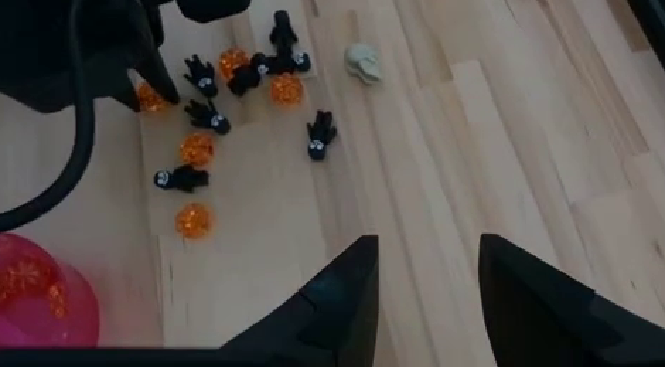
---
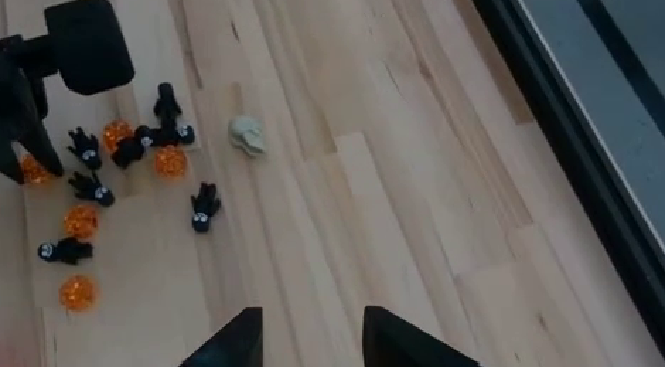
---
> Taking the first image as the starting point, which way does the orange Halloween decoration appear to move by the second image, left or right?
left
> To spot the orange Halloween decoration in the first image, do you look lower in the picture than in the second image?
no
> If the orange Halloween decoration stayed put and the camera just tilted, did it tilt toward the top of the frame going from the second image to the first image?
no
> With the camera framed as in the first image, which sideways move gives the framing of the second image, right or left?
right
